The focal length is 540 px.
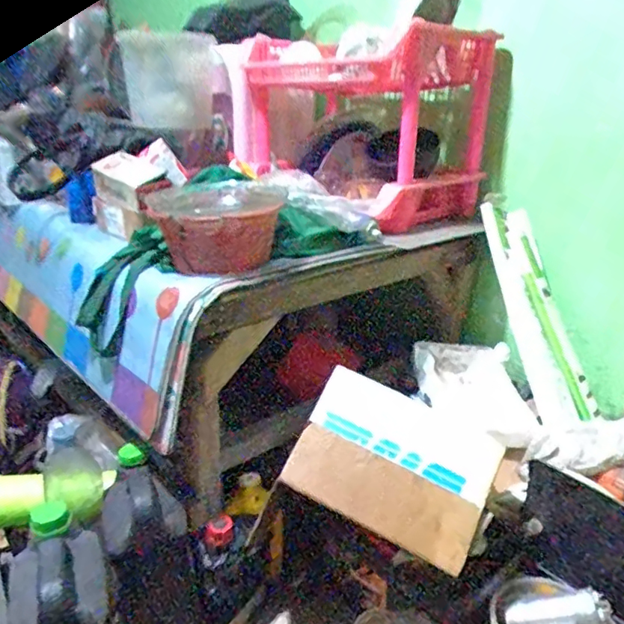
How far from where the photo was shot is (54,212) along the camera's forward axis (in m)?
1.197

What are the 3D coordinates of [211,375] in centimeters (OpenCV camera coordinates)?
(-14.9, 9.4, 79.8)

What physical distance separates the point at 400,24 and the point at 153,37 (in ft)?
1.646

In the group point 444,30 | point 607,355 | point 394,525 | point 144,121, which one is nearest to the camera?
point 394,525

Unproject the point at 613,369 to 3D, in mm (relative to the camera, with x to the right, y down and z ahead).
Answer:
(582, 111, 1042)

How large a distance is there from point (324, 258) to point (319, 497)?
367 mm

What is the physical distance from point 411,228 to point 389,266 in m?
0.082

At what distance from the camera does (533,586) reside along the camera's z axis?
80.6 centimetres

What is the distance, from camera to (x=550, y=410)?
1.016 meters

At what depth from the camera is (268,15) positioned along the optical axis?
1.222 metres

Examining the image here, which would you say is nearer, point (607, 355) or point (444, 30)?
point (444, 30)

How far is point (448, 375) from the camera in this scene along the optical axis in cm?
112.4

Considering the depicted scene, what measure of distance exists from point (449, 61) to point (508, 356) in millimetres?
592

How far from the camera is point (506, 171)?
1111 millimetres

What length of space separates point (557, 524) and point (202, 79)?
1.073m

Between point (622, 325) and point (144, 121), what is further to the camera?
point (144, 121)

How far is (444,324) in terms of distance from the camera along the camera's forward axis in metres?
1.162

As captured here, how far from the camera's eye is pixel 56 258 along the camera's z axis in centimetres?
116.0

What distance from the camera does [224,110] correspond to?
126.0 cm

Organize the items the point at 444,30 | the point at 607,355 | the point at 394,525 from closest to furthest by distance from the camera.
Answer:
the point at 394,525
the point at 444,30
the point at 607,355

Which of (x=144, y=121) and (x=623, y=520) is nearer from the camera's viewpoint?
(x=623, y=520)

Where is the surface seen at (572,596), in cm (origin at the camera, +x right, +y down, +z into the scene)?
(36.9, 40.4, 76.5)

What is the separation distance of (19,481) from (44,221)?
56.8cm
